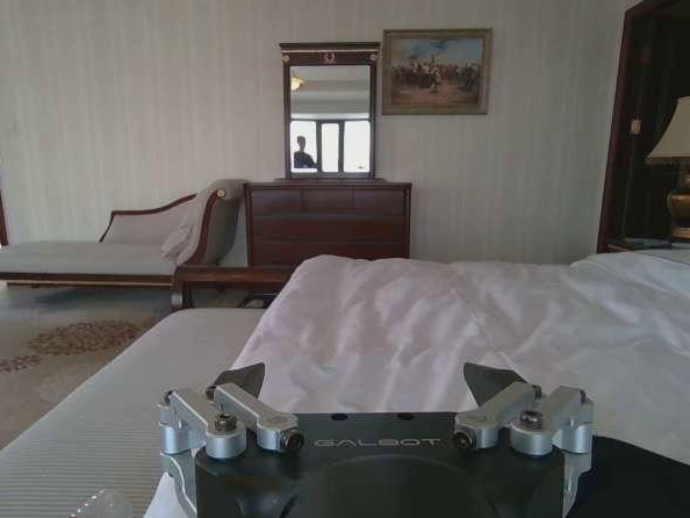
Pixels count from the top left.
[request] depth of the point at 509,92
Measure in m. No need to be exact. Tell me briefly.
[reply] 3.5 m.
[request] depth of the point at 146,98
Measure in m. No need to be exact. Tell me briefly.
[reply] 3.6 m.
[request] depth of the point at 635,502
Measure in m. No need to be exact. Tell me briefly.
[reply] 0.4 m.
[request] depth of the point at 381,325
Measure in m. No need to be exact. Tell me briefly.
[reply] 1.0 m.
